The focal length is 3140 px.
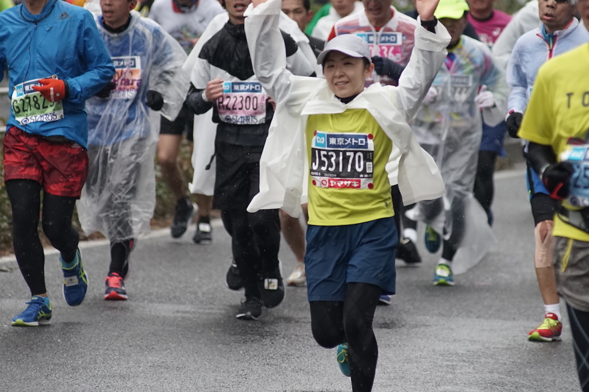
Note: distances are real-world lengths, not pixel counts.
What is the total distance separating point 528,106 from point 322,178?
8.52 feet

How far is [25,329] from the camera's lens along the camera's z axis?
16477 millimetres

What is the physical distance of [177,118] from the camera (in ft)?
79.0

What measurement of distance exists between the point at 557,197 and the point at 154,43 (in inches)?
369

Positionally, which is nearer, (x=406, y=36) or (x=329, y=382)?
(x=329, y=382)

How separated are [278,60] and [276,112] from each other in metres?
0.56

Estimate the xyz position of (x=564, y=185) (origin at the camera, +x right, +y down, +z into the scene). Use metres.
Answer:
(0.87, -0.03, 10.16)

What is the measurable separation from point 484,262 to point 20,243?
703cm

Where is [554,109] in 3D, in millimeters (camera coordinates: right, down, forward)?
(854, -284, 10337)

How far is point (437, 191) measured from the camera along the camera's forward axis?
1364 cm

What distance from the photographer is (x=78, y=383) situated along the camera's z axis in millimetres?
13930

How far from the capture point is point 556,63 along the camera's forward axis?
34.1ft

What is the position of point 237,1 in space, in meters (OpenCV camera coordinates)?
(-0.32, -1.08, 17.48)

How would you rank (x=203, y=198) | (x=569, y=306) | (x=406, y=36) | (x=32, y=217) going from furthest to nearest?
1. (x=203, y=198)
2. (x=406, y=36)
3. (x=32, y=217)
4. (x=569, y=306)

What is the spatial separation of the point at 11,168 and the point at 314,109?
12.0 feet

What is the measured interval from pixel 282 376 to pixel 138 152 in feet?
16.2

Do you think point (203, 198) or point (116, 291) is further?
point (203, 198)

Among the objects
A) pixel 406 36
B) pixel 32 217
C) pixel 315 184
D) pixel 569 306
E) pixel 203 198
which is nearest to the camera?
pixel 569 306

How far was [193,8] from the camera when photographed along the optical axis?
2431 cm

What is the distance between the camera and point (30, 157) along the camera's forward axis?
1646cm

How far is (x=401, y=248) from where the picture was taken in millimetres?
22119

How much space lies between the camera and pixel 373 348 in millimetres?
12499

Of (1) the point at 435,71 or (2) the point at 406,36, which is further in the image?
(2) the point at 406,36
